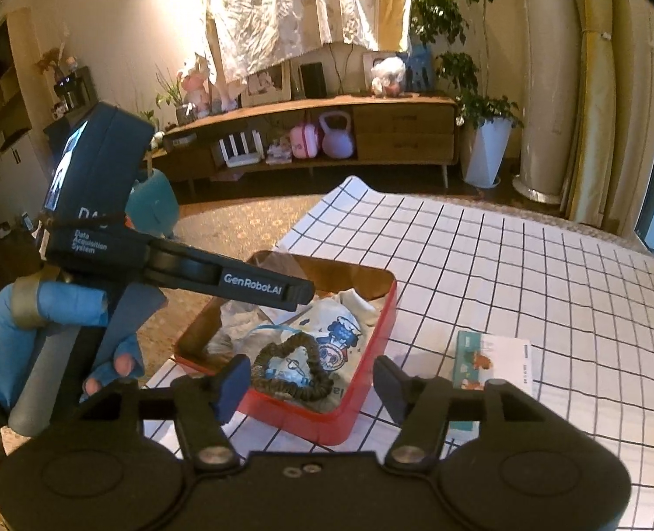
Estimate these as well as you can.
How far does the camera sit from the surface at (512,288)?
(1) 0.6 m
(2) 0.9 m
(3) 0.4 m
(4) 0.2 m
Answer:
3
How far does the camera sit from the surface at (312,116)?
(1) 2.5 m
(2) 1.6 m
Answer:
2
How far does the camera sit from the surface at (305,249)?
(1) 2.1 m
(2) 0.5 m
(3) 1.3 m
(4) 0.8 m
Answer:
2
